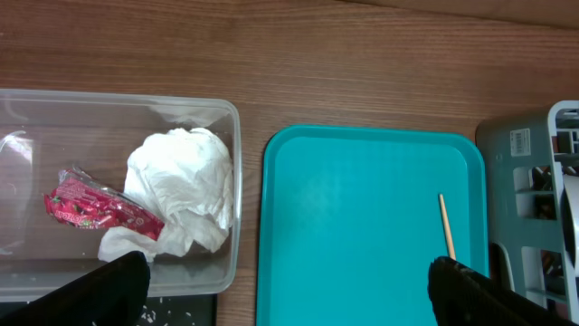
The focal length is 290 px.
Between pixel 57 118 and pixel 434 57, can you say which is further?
pixel 434 57

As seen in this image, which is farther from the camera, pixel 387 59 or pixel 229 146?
pixel 387 59

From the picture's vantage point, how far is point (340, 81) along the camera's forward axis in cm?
41.6

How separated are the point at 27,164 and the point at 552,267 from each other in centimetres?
62.4

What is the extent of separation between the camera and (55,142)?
35.6cm

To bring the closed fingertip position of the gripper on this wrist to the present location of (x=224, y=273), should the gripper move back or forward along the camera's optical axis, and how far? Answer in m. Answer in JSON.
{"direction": "forward", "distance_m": 0.205}

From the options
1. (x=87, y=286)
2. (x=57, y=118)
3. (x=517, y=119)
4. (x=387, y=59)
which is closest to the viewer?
(x=87, y=286)

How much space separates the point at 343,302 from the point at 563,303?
23.6 centimetres

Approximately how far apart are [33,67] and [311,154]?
14.54 inches

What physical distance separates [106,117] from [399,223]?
38.7 cm

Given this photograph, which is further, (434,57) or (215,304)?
(434,57)

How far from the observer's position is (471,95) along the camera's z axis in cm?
44.2

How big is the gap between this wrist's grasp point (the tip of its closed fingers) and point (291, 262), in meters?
0.29

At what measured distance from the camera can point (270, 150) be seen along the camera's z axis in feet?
1.23

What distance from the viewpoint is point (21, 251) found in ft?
1.11

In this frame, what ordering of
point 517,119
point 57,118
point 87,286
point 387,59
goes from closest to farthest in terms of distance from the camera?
point 87,286 < point 57,118 < point 517,119 < point 387,59

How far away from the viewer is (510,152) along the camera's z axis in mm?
377

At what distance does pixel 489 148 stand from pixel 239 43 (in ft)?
1.25

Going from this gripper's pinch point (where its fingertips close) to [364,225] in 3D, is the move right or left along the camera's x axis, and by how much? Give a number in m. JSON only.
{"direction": "right", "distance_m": 0.099}

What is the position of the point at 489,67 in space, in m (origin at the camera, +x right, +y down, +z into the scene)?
(0.310, -0.151, 0.452)

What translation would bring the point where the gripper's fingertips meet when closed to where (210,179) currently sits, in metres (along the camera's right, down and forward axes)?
(-0.096, -0.015, 0.260)

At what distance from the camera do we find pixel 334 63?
418 millimetres

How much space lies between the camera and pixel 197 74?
15.32 inches

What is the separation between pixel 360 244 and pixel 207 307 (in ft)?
0.67

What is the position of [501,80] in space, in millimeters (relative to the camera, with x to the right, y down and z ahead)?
(328, -131, 452)

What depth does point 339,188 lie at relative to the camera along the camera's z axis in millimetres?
393

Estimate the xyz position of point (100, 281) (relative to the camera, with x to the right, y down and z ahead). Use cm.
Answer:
(-4.7, 2.9, 7.2)
